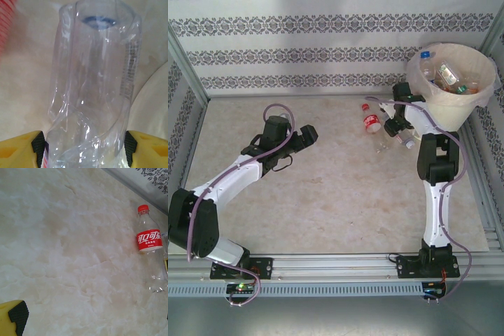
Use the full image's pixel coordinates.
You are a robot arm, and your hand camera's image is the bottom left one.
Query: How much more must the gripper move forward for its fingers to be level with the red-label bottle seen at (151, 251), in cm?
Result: 30.6 cm.
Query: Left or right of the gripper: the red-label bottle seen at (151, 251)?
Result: Right.
